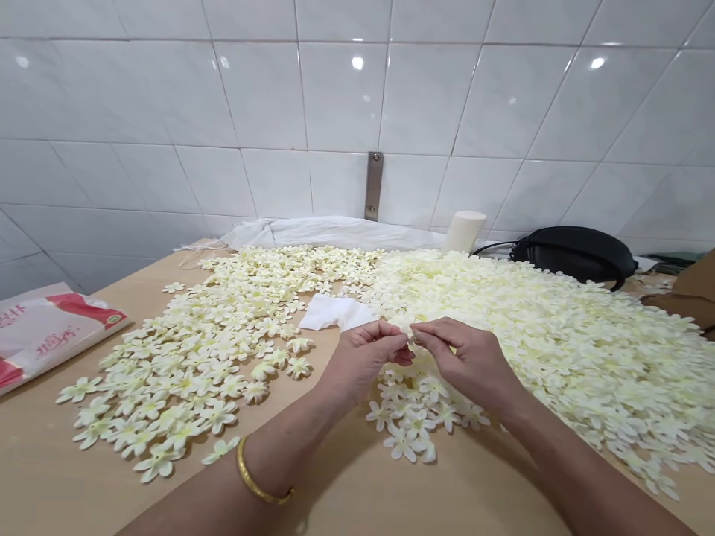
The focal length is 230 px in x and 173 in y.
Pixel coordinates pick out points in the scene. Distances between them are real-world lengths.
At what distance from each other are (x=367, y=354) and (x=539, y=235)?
1.762 ft

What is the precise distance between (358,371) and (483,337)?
116 millimetres

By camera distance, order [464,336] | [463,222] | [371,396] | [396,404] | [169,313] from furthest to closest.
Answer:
[463,222], [169,313], [371,396], [396,404], [464,336]

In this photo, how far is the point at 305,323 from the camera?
37.1cm

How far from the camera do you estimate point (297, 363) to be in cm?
29.4

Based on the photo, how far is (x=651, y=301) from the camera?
42.7 cm

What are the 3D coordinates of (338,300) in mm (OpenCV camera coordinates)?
(-32, 75, 405)

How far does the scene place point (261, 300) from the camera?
366mm

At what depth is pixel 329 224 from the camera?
56.4 cm

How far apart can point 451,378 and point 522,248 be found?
468mm

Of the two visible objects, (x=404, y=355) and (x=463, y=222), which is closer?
(x=404, y=355)

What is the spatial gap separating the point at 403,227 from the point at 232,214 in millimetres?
455

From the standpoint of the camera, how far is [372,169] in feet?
1.654

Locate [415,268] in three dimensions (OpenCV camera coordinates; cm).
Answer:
(11.8, 0.1, 47.1)

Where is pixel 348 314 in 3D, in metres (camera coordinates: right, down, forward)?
(-0.015, 0.100, 0.385)

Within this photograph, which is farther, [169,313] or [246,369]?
[169,313]

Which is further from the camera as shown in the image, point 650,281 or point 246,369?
point 650,281

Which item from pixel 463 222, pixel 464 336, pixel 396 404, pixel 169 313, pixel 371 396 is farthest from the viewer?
pixel 463 222

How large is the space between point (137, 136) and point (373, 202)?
539mm

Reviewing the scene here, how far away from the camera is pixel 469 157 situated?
1.570ft

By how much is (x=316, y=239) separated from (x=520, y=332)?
465 mm

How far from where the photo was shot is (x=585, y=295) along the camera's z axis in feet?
1.270

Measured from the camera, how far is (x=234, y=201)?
23.90 inches
